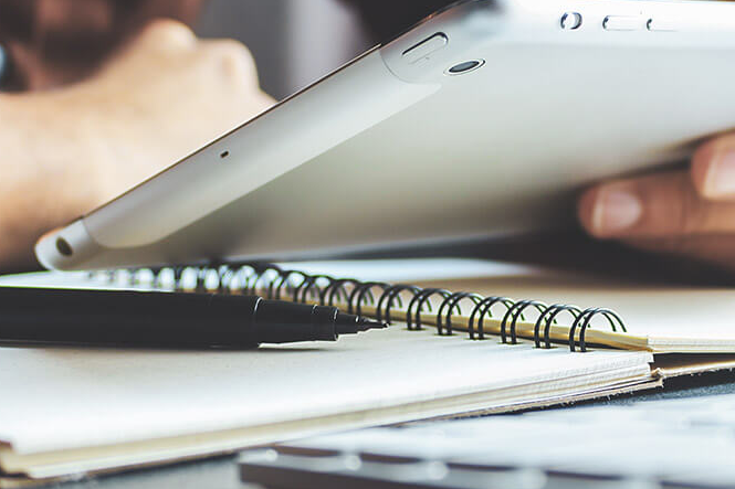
Depth difference? the point at <655, 178> vs. the black pen at <4, 312>. Give it in mm. No need to be exact. Just the number.
127

What depth would a depth sensor at the camera report for the black spiral binding (mm)? No need to be exact. Just the number.
366

Guess how far the point at <709, 369> is from the lens. Give it in mm. No need to be exact. Just the number.
332

Camera-to-point at <297, 119> range (mm)? No need to be exact. Just the number.
319

From the camera, how far is the point at <244, 325> (mm)? No need to be exact. Just the number.
316

